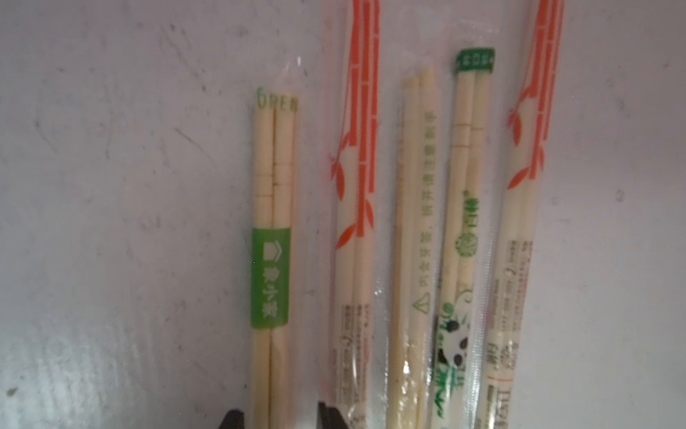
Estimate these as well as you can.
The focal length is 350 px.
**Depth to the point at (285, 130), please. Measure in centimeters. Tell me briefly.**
Its depth is about 9.6cm.

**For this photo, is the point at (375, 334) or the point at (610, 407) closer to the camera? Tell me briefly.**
The point at (375, 334) is the nearer one.

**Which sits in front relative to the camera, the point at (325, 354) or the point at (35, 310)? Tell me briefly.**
The point at (35, 310), it seems.

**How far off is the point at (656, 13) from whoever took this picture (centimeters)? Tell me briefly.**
It's about 15.3cm away.

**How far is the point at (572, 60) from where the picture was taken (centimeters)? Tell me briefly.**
13.9cm.

